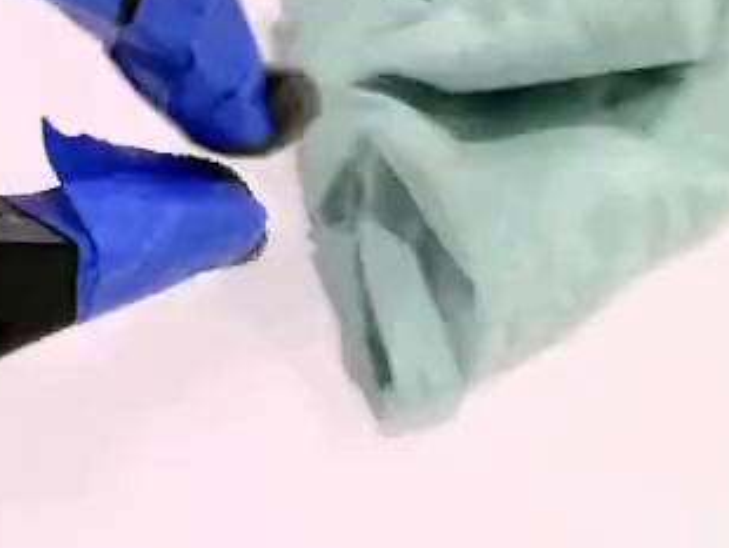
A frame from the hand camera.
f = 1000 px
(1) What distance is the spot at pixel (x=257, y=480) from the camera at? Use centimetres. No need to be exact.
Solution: 23 cm from the camera.
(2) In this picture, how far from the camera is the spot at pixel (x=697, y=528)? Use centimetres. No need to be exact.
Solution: 21 cm, roughly.
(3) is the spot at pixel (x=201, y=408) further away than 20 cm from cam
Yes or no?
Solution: yes
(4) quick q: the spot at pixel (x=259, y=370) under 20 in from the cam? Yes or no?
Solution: yes
